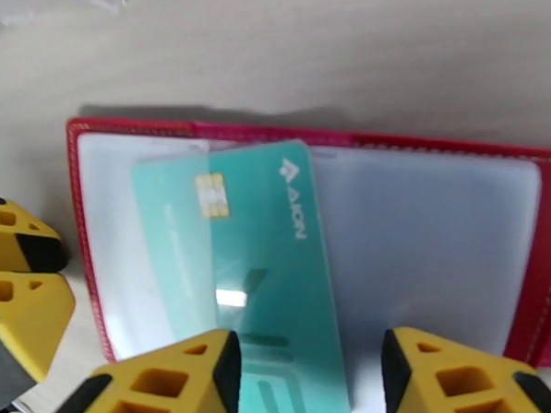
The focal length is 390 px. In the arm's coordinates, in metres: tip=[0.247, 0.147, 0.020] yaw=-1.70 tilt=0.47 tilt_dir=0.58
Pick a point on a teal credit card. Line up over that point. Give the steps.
Teal credit card: at (256, 268)
Where the gripper would land: (329, 344)
Gap right in the picture ≈ -0.019 m
Gap up in the picture ≈ 0.020 m
Picture right, in the arm's axes = (cos(yaw), sin(yaw)) = (cos(-1.70), sin(-1.70)) = (-0.129, -0.992)
Picture up, in the arm's axes = (-sin(yaw), cos(yaw)) = (0.992, -0.129)
Move = gap right · picture right + gap up · picture up = -0.019 · (-0.129, -0.992) + 0.020 · (0.992, -0.129) = (0.022, 0.016) m
New position = tip + move = (0.247, 0.147) + (0.022, 0.016) = (0.269, 0.163) m
Distance to move = √(0.022² + 0.016²) = 0.027 m
Already lined up (within 0.02 m)? 0.027 ≥ 0.02, so no
